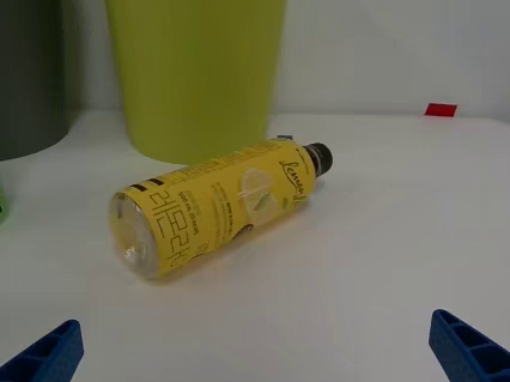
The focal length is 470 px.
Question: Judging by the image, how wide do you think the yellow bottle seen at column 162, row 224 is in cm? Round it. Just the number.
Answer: 6

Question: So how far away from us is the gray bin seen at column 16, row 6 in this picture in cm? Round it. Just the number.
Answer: 42

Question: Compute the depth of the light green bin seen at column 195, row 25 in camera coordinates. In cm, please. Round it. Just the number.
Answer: 41

